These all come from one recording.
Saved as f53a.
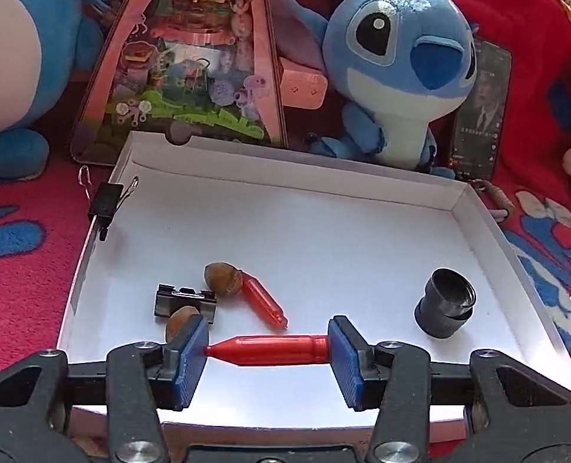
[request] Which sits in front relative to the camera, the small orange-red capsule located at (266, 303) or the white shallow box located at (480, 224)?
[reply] Going with the small orange-red capsule.
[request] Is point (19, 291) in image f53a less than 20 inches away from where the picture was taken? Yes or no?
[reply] yes
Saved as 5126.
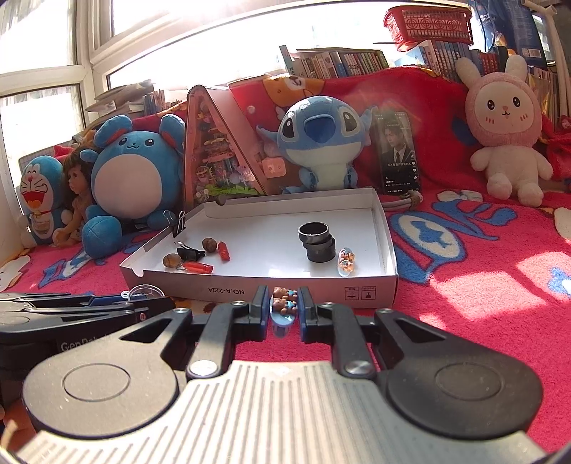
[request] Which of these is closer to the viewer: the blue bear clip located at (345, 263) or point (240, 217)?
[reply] The blue bear clip located at (345, 263) is in front.
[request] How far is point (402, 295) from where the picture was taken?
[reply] Around 8.7 inches.
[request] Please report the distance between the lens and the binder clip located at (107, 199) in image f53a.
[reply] It's about 9.7 inches away.
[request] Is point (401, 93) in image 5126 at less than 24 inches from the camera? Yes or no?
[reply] yes
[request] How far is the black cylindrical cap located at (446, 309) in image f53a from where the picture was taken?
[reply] 10.2 inches from the camera.
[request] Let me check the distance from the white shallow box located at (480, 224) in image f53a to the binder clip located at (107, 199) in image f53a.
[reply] The distance is about 11.7 inches.
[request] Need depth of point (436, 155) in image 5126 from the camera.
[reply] 17.5 inches from the camera.
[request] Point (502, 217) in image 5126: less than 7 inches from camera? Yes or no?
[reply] no
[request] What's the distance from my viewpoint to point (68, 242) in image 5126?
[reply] 19.2 inches or so.
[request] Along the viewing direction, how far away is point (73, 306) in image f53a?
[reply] The depth is 7.6 inches.
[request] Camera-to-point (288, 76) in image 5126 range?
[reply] Maybe 18.9 inches.
